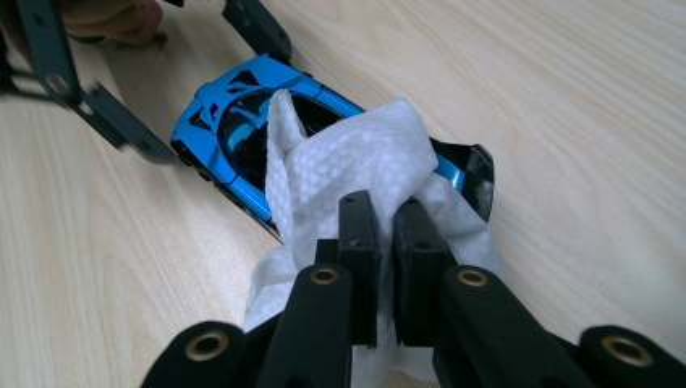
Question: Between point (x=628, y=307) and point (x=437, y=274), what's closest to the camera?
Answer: point (x=437, y=274)

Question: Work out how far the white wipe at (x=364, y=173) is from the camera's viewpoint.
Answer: 10.2 centimetres

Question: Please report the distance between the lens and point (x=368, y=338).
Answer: 7.6 centimetres

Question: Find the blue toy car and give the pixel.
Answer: (x=235, y=122)

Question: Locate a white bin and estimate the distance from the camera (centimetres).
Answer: not found

